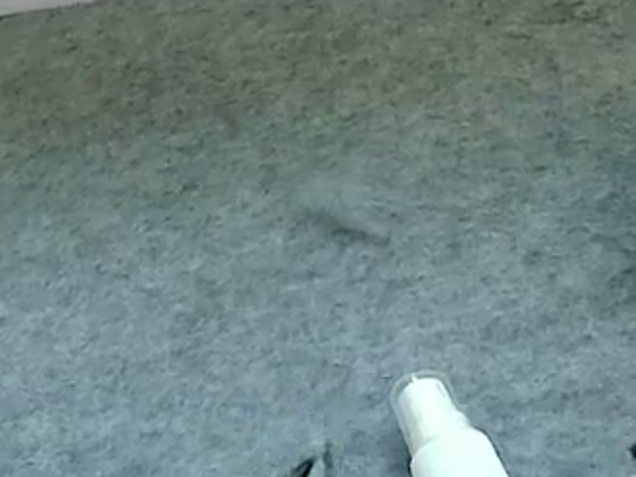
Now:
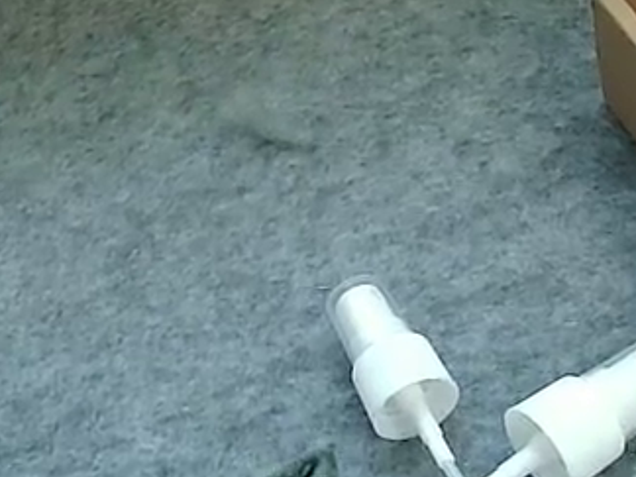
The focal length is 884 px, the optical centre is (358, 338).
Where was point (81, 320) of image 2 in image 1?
[144, 379]
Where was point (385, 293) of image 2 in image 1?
[449, 388]
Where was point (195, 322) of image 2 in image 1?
[254, 395]
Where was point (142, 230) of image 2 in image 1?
[211, 300]
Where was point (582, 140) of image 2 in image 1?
out of view
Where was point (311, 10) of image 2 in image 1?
[394, 113]
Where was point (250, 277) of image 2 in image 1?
[312, 358]
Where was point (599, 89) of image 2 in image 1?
out of view
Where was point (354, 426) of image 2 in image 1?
out of view
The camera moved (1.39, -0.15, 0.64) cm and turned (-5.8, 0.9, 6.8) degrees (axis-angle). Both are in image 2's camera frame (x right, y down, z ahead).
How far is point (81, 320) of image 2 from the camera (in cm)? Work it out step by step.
In image 1: (144, 379)
Lens distortion: small
With the camera's turn undone = (144, 379) rotated by (5.8, -0.9, -6.8) degrees = (131, 316)
Disparity in x = 131 - 81 = 50 px
Pixels from centre = 131 - 358 = -227 px
Depth = (focal length * move right - pixels from centre * move ahead) / disparity = (884 * 1.39 - (-227) * 0.64) / 50 = (1228.76 - (-145.28)) / 50 = 1374.04 / 50 = 27.5 cm
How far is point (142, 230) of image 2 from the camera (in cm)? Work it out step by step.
In image 1: (211, 300)
Lens distortion: small
With the camera's turn undone = (211, 300) rotated by (5.8, -0.9, -6.8) degrees = (187, 228)
Disparity in x = 187 - 142 = 45 px
Pixels from centre = 187 - 358 = -171 px
Depth = (focal length * move right - pixels from centre * move ahead) / disparity = (884 * 1.39 - (-171) * 0.64) / 45 = (1228.76 - (-109.44)) / 45 = 1338.2 / 45 = 29.7 cm
